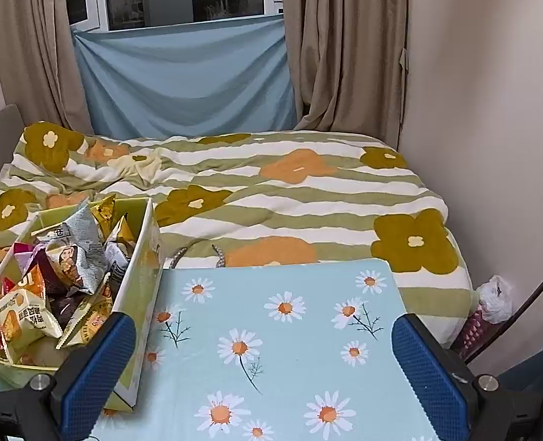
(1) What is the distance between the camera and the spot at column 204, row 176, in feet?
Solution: The depth is 3.7 feet.
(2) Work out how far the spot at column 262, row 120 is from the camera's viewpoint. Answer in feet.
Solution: It's 5.6 feet away.
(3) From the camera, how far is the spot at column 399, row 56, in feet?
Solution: I'd estimate 4.1 feet.
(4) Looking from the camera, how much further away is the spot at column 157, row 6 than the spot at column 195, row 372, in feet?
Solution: Approximately 2.9 feet.
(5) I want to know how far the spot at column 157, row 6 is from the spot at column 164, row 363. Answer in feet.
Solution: Around 5.5 feet, point to point.
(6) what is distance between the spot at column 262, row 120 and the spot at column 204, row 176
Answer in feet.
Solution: I'd say 2.4 feet.
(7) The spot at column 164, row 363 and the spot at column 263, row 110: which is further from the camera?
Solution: The spot at column 263, row 110 is the farther one.
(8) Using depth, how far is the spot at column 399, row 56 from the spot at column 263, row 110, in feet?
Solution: Estimated: 2.7 feet.
